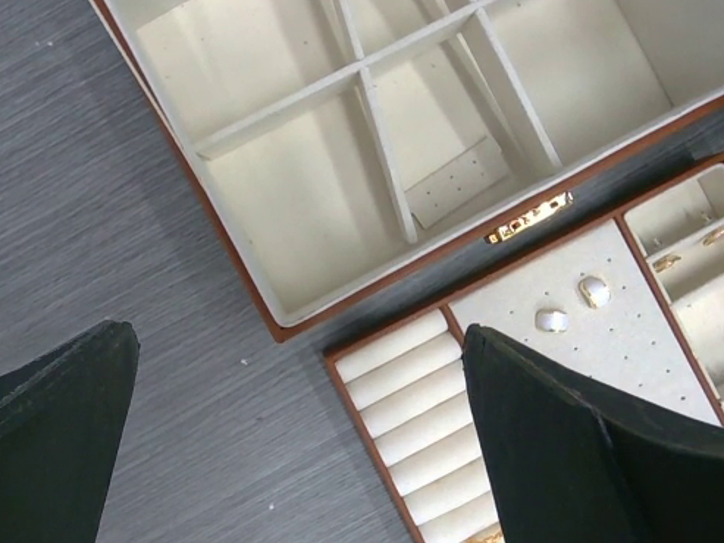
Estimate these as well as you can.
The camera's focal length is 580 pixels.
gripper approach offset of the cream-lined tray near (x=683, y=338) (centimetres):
6.0
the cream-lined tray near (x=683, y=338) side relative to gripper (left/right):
right
